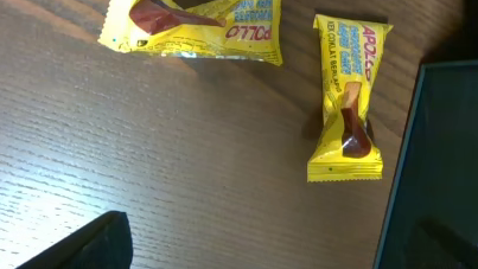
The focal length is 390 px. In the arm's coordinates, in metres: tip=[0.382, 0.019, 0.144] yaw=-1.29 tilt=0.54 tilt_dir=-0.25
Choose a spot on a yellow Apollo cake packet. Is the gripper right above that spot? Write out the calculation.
Yellow Apollo cake packet: pixel (224, 29)
Going straight down, the gripper lands at: (193, 149)
Offset right in the picture ≈ 0.012 m
Offset up in the picture ≈ 0.070 m
Picture right, in the arm's axes = (cos(yaw), sin(yaw)) = (cos(-1.29), sin(-1.29)) = (0.277, -0.961)
Picture up, in the arm's axes = (-sin(yaw), cos(yaw)) = (0.961, 0.277)
Move = offset right · picture right + offset up · picture up = 0.012 · (0.277, -0.961) + 0.070 · (0.961, 0.277) = (0.071, 0.008) m
Goal = tip + move = (0.382, 0.019) + (0.071, 0.008) = (0.453, 0.027) m
Length of the move = √(0.071² + 0.008²) = 0.071 m
Lined up (within 0.02 m)? 0.071 ≥ 0.02, so no
